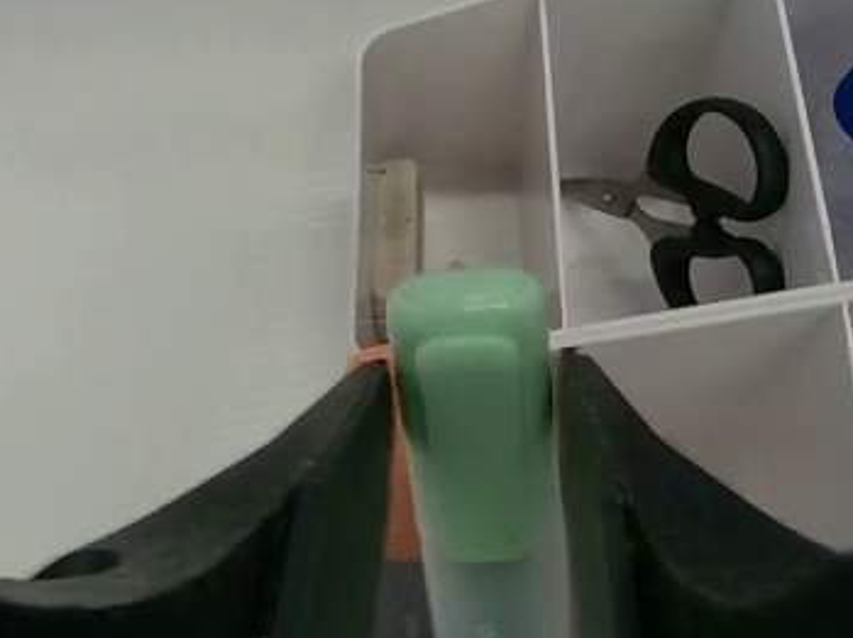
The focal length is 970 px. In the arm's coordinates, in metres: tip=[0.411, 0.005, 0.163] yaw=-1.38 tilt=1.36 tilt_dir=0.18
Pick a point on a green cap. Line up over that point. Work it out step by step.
Green cap: at (468, 328)
Going straight down, the gripper lands at: (474, 384)
Offset right in the image ≈ -0.002 m
Offset up in the image ≈ 0.007 m
Image right, in the arm's axes = (cos(yaw), sin(yaw)) = (cos(-1.38), sin(-1.38)) = (0.190, -0.982)
Image up, in the arm's axes = (-sin(yaw), cos(yaw)) = (0.982, 0.190)
Move = offset right · image right + offset up · image up = -0.002 · (0.190, -0.982) + 0.007 · (0.982, 0.190) = (0.006, 0.003) m
New position = tip + move = (0.411, 0.005) + (0.006, 0.003) = (0.417, 0.008) m
Length of the move = √(0.006² + 0.003²) = 0.007 m
Lined up already (within 0.02 m)? 0.007 < 0.02, so yes
